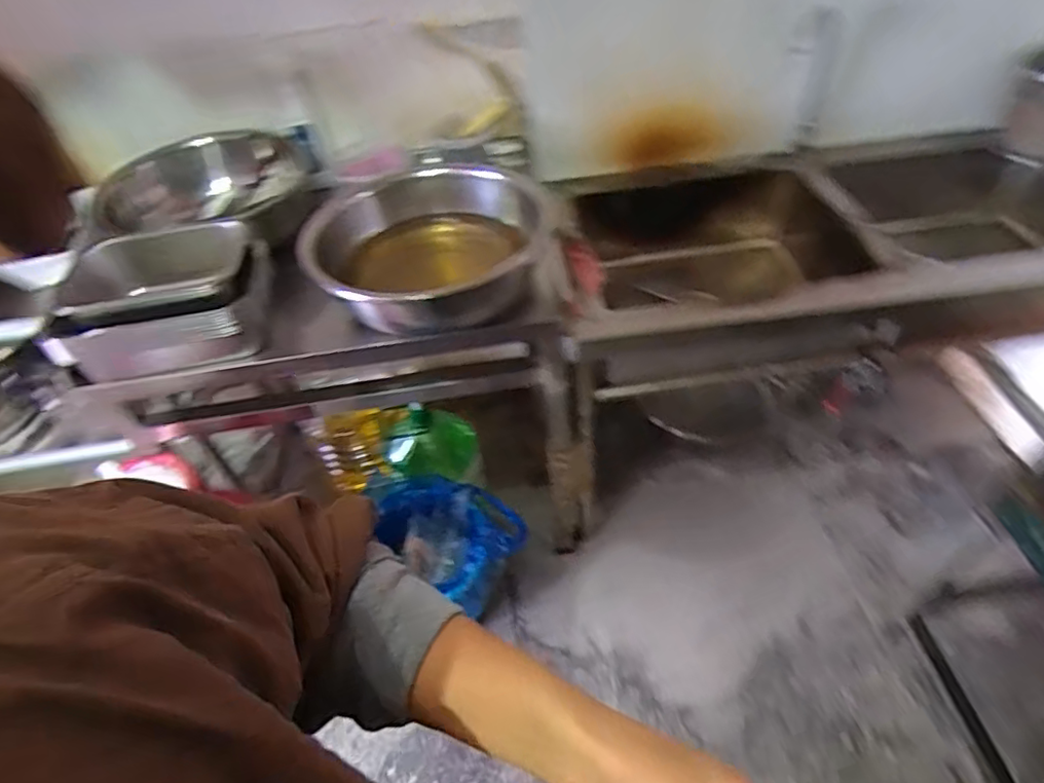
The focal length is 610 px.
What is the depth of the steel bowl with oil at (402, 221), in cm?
97.9
